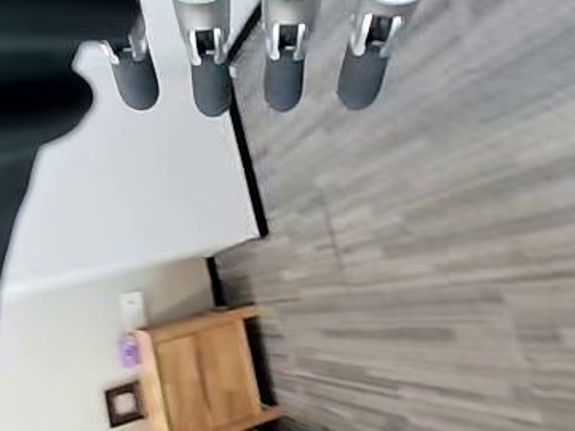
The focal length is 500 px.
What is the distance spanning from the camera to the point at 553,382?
33.51 inches

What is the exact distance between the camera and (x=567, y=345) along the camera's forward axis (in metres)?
0.82

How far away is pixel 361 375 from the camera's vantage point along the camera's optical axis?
4.047 feet

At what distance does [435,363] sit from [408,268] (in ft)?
0.61

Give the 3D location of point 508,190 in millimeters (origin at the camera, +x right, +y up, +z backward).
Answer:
(345, 41, -854)

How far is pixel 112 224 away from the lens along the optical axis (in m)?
1.35

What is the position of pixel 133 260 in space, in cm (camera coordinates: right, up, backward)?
(-42.6, -12.7, -135.9)

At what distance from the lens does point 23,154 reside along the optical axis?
0.09 meters

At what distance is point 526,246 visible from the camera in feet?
2.78

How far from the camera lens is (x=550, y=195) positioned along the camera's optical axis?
799mm

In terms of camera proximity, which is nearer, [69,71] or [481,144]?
[69,71]

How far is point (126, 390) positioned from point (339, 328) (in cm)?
82.6

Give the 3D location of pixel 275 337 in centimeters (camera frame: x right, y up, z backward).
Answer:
(-4.0, -37.1, -156.0)

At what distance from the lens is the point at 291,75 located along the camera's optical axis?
167 millimetres

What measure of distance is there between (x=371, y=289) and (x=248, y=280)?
590 mm

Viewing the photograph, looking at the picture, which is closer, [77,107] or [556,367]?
[77,107]

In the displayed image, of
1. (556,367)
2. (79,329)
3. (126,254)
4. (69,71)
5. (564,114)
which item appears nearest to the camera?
(69,71)

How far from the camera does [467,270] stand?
0.94 metres

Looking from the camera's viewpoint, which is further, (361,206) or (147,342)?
(147,342)

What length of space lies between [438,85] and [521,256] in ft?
1.04

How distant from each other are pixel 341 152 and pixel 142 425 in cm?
115.0

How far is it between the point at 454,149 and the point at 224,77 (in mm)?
807

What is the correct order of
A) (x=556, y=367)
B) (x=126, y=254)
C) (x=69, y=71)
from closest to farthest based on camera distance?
(x=69, y=71)
(x=556, y=367)
(x=126, y=254)
